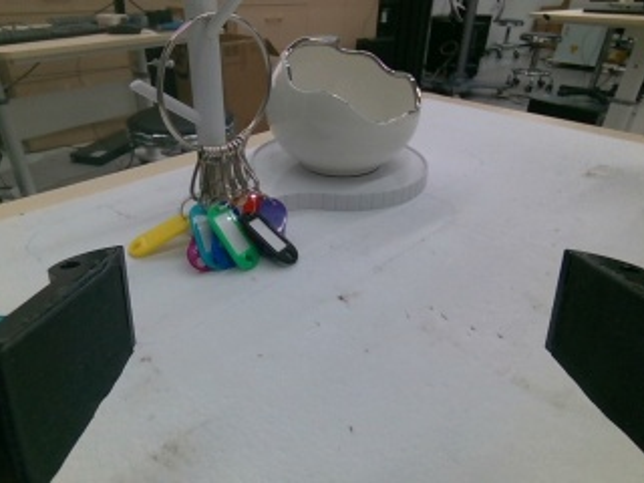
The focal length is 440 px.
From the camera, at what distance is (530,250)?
12.58 inches

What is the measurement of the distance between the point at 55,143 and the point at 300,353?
2.377 metres

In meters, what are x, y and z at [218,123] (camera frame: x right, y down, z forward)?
(-0.071, -0.081, 0.294)

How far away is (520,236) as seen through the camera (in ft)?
1.113

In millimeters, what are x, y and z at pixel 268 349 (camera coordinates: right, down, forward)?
(-27, 54, 218)

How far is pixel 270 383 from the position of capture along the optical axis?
0.655 ft

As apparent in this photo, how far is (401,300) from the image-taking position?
0.855 ft

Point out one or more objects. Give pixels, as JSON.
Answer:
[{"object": "large metal ring", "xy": [210, 85]}]

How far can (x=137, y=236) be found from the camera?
31.0 centimetres

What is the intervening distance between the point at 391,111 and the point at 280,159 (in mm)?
113

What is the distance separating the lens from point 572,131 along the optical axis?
60.2 centimetres

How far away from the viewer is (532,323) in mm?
249

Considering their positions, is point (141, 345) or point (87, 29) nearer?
point (141, 345)

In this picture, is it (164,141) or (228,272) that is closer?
(228,272)

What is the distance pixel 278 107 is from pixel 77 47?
3.695 ft

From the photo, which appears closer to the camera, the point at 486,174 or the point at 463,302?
the point at 463,302

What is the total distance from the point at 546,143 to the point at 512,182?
0.158m

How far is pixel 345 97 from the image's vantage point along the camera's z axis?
42.9 cm
